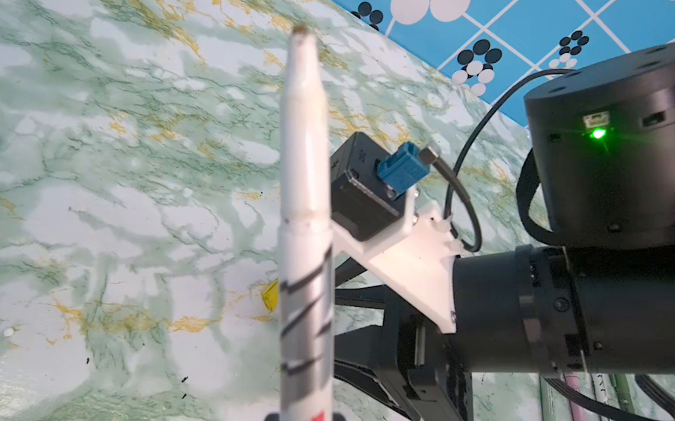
Say the depth of pixel x=670, y=106.
(a) 50 mm (b) 82 mm (c) 137 mm
Answer:
(c) 137 mm
I'd like to know how much farther pixel x=255, y=226 is than pixel x=463, y=316 from where the camera is.
(a) 79 mm (b) 47 mm (c) 132 mm (d) 28 mm
Answer:
(c) 132 mm
Does the camera see the white pen @ x=305, y=255 at a greater distance than pixel x=133, y=32?
(a) Yes (b) No
Answer:
(b) No
Which is at less depth: pixel x=327, y=412 or pixel x=97, y=257?
(a) pixel x=327, y=412 (b) pixel x=97, y=257
Answer:
(a) pixel x=327, y=412
Judge whether pixel x=600, y=294 lies more than 300 mm away from the camera.
(a) No (b) Yes
Answer:
(a) No
Next, the distance between pixel x=133, y=32 and the white pen @ x=305, y=255.
(a) 691 mm (b) 376 mm
Answer:
(b) 376 mm
